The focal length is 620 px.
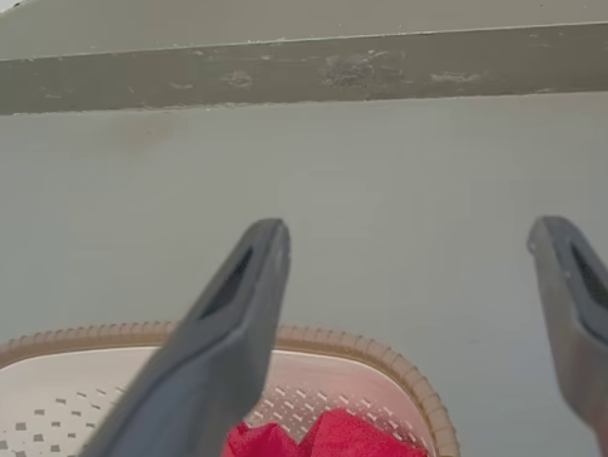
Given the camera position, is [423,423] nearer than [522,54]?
Yes

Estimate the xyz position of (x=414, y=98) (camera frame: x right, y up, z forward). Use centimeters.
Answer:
(11.0, 12.8, 59.1)

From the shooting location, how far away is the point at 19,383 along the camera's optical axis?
0.364m

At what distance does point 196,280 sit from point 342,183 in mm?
150

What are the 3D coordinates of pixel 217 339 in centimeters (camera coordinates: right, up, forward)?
(-1.1, -1.5, 8.6)

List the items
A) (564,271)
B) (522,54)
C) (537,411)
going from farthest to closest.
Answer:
(522,54), (537,411), (564,271)

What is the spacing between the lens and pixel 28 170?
709mm

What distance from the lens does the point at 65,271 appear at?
1.942ft

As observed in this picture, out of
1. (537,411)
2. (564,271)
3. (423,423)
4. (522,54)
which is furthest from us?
(522,54)

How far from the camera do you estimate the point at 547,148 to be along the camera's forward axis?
19.79 inches

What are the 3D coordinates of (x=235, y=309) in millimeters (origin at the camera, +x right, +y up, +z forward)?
(-9, -12, 91)

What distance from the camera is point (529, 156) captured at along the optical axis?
50.4cm

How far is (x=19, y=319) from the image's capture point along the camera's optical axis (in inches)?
22.63

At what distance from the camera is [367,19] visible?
0.572m

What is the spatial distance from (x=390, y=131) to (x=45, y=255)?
34.6cm

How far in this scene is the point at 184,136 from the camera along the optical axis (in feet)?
2.177

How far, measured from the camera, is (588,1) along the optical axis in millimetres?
495

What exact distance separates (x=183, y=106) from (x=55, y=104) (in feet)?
0.554

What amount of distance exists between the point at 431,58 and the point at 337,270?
21.9cm

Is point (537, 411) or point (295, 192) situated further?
point (295, 192)

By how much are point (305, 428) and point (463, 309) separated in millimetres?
160

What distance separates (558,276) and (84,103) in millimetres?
726
